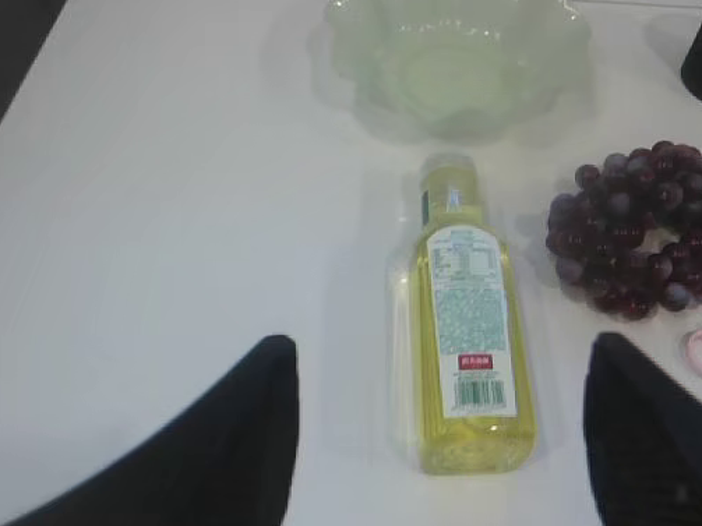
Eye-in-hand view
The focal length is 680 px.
<question>How much lateral travel brings the tool tip in line with the bottle at [469, 317]?</question>
<answer>About 1.8 centimetres right, I think.</answer>
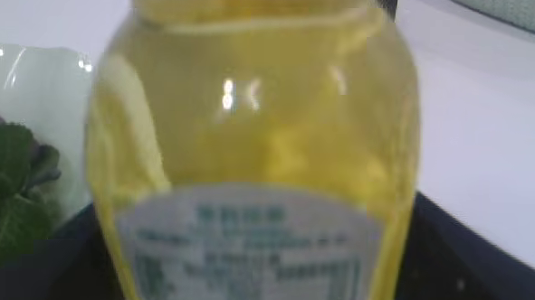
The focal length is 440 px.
<question>How much lateral travel brings the tool tip in line with the plate at [24, 105]?</question>
<answer>About 12.4 centimetres left, I think.</answer>
